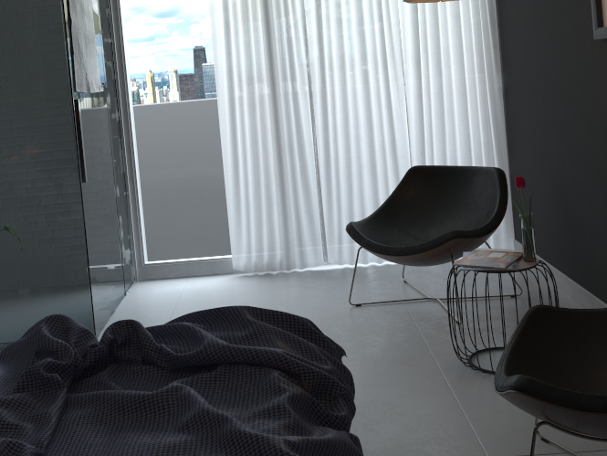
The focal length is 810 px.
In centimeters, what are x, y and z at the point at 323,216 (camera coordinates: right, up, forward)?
(13, 8, 536)

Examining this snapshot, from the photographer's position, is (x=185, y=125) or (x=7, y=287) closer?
(x=7, y=287)

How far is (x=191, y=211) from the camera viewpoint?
5.45 meters

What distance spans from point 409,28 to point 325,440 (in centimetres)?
384

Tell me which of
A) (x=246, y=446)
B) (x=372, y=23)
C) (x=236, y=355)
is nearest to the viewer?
(x=246, y=446)

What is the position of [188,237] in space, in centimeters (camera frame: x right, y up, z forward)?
(-78, -6, 549)

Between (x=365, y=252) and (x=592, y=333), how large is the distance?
268cm

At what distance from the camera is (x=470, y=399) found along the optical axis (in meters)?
3.28

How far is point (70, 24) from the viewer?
13.4ft

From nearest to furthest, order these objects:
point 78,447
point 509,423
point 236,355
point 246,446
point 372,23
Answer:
point 246,446, point 78,447, point 236,355, point 509,423, point 372,23

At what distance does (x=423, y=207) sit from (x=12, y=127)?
2.35 meters

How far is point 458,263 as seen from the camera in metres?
3.51

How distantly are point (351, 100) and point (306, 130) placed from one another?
0.35m

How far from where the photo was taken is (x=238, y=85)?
5175mm

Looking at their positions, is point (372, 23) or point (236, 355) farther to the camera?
point (372, 23)

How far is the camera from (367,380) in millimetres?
3533

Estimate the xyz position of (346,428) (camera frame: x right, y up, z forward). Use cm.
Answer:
(10, -47, 204)

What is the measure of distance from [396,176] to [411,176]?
462 mm

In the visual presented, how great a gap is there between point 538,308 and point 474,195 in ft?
6.15

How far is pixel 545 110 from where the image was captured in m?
4.48

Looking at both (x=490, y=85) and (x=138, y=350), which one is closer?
(x=138, y=350)

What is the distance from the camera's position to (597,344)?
2746 mm

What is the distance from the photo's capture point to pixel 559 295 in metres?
4.50
